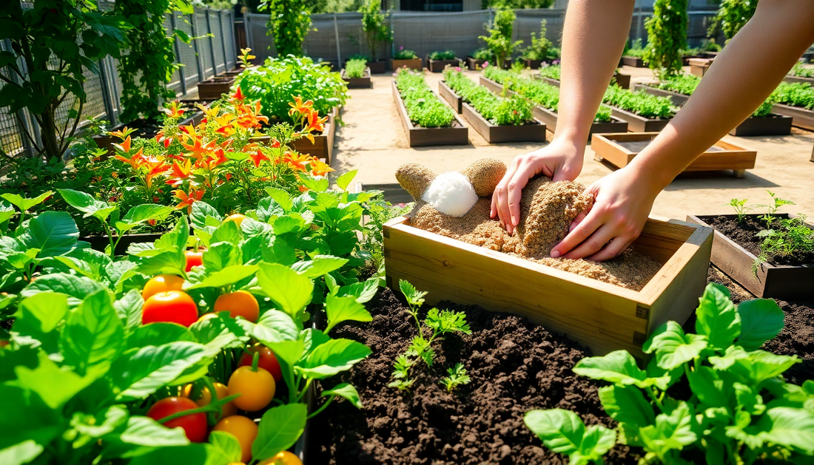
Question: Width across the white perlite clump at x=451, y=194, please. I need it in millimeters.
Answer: approx. 83 millimetres

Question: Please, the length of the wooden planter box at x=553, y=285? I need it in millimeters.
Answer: approx. 486 millimetres

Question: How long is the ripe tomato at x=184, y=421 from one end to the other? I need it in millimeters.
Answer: approx. 62 millimetres

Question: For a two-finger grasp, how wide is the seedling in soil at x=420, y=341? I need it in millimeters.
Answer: approx. 124 millimetres

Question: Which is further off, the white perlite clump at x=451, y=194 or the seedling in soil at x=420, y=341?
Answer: the white perlite clump

